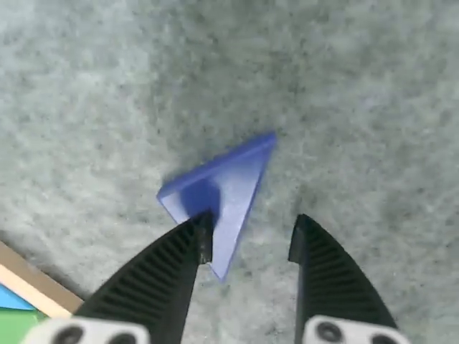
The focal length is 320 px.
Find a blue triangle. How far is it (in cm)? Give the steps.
Location: (222, 185)
Edges: (174, 179), (250, 207)
Size in pixels = sqrt((250 - 174)^2 + (207 - 179)^2) = 81 px
Real size: about 2.9 cm
Distance from the camera = focal length * real size / size in pixels = 320 * 2.9 / 81 = 11.5 cm
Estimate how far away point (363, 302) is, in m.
0.084
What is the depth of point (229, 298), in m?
0.141
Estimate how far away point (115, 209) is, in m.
0.124
